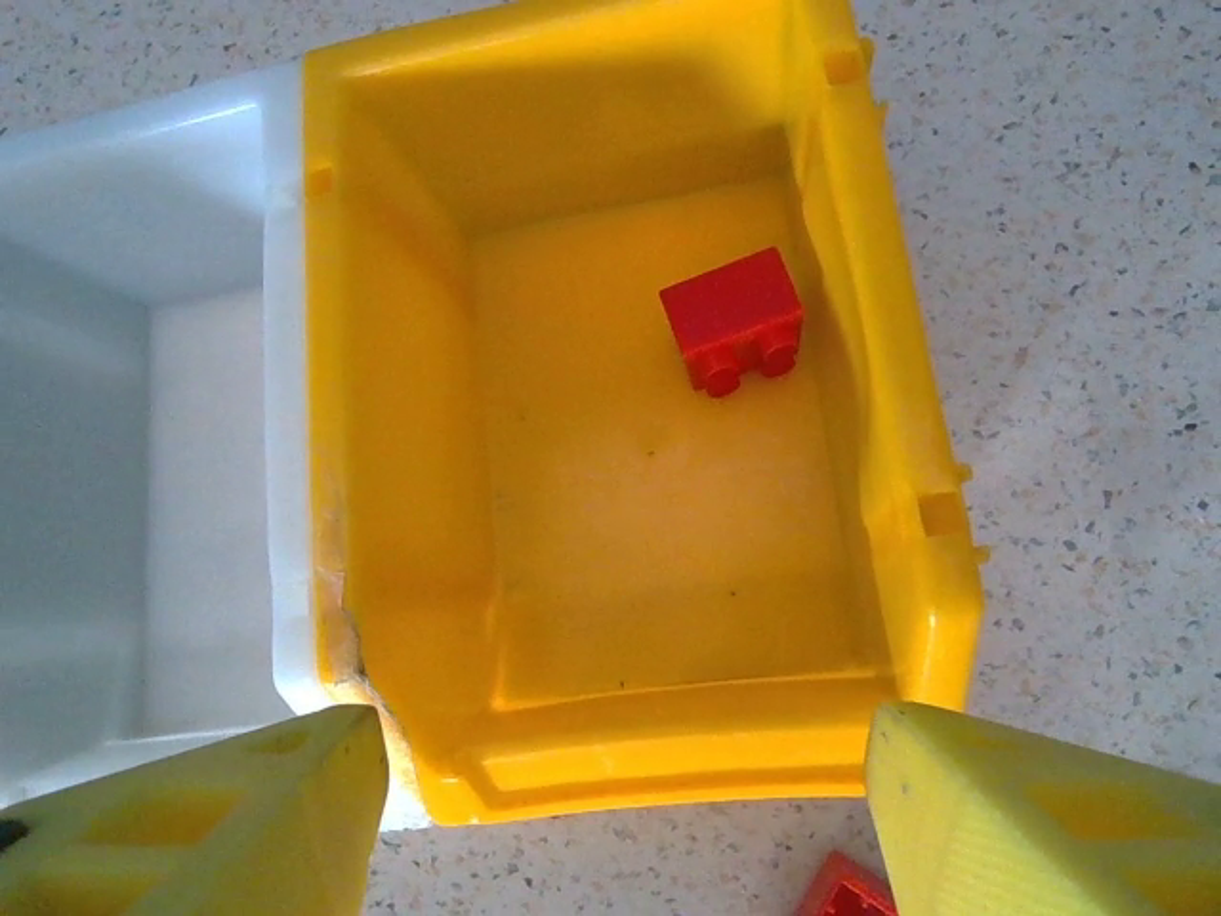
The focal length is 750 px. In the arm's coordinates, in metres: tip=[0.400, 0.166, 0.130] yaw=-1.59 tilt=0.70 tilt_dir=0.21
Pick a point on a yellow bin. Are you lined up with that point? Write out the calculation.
Yellow bin: pixel (613, 586)
Spot straight below the gripper: (691, 694)
Offset right in the picture ≈ -0.026 m
Offset up in the picture ≈ 0.027 m
Picture right, in the arm's axes = (cos(yaw), sin(yaw)) = (cos(-1.59), sin(-1.59)) = (-0.019, -1.000)
Picture up, in the arm's axes = (-sin(yaw), cos(yaw)) = (1.000, -0.019)
Move = offset right × picture right + offset up × picture up = -0.026 × (-0.019, -1.000) + 0.027 × (1.000, -0.019) = (0.027, 0.025) m
Goal = tip + move = (0.400, 0.166) + (0.027, 0.025) = (0.427, 0.191) m
Length of the move = √(0.027² + 0.025²) = 0.037 m
Lined up (within 0.02 m)? 0.037 ≥ 0.02, so no
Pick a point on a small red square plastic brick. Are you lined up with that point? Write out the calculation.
Small red square plastic brick: pixel (735, 315)
Spot straight below the gripper: (691, 694)
Offset right in the picture ≈ 0.013 m
Offset up in the picture ≈ 0.090 m
Picture right, in the arm's axes = (cos(yaw), sin(yaw)) = (cos(-1.59), sin(-1.59)) = (-0.019, -1.000)
Picture up, in the arm's axes = (-sin(yaw), cos(yaw)) = (1.000, -0.019)
Move = offset right × picture right + offset up × picture up = 0.013 × (-0.019, -1.000) + 0.090 × (1.000, -0.019) = (0.090, -0.015) m
Goal = tip + move = (0.400, 0.166) + (0.090, -0.015) = (0.490, 0.151) m
Length of the move = √(0.090² + (-0.015)²) = 0.091 m
Lined up (within 0.02 m)? 0.091 ≥ 0.02, so no
